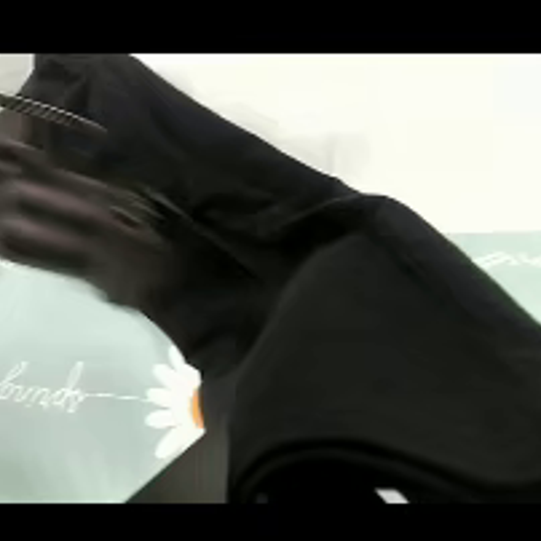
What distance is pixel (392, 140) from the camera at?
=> The camera is 44.8 cm from pixel (392, 140).
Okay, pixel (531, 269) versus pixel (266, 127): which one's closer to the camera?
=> Going with pixel (531, 269).
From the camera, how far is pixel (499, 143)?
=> 42.0 cm from the camera.
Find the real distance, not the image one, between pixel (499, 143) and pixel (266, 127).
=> 17.1 cm or so.
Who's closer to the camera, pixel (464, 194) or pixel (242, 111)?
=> Pixel (464, 194) is nearer the lens.
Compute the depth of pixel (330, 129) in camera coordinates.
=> It's about 46.8 cm away.
